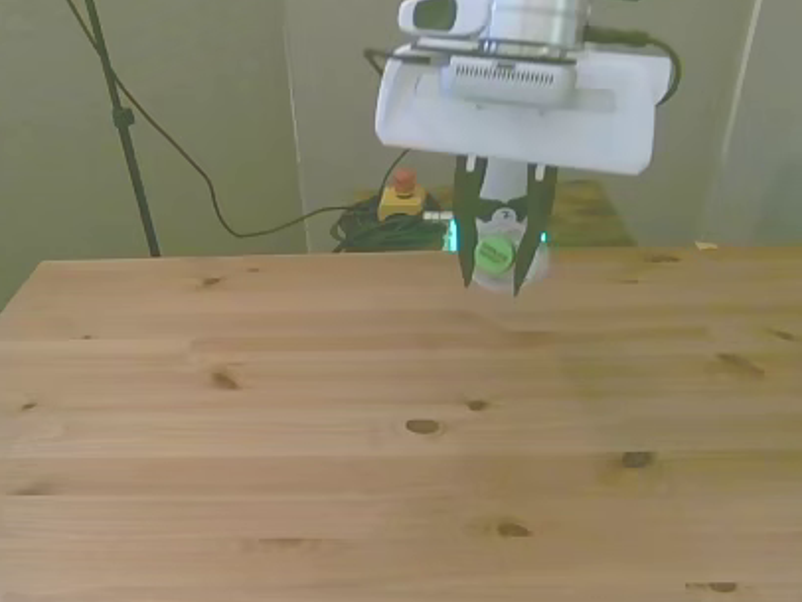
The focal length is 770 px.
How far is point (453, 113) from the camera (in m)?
0.559
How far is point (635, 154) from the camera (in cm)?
52.7
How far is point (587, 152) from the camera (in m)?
0.537
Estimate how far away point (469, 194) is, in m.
0.576
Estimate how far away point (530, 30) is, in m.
0.508
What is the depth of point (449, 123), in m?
0.561
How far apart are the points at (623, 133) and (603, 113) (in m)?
0.019
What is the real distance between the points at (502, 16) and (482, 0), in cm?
1.8
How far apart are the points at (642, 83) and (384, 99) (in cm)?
18.2
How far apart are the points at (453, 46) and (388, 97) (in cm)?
6.2
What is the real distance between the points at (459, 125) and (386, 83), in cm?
6.2
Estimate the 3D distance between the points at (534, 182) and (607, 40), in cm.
10.7
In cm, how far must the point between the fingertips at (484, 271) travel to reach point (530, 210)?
6.1
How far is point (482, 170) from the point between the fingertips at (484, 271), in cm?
7.8
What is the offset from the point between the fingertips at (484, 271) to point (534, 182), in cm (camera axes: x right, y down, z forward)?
3.1, -6.3, -3.8
